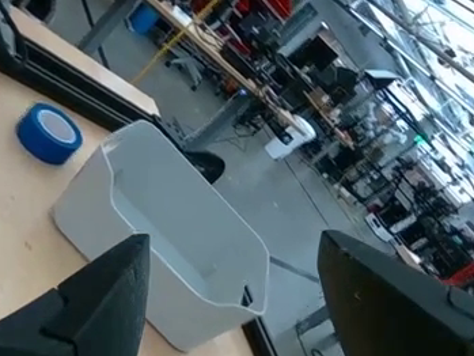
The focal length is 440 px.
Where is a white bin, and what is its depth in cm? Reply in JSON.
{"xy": [139, 192], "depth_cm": 47.8}
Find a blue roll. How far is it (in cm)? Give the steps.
Pixel: (48, 131)
Endpoints: (27, 112), (71, 155)
Apparent size = √((71 − 27)² + (155 − 112)²) = 62 px
Actual size ≈ 5.7 cm
Depth = focal length × actual size ÷ apparent size = 440 × 5.7 ÷ 62 = 40.5 cm
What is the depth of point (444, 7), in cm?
434.4
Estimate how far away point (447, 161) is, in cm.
425.3
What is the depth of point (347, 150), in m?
4.496
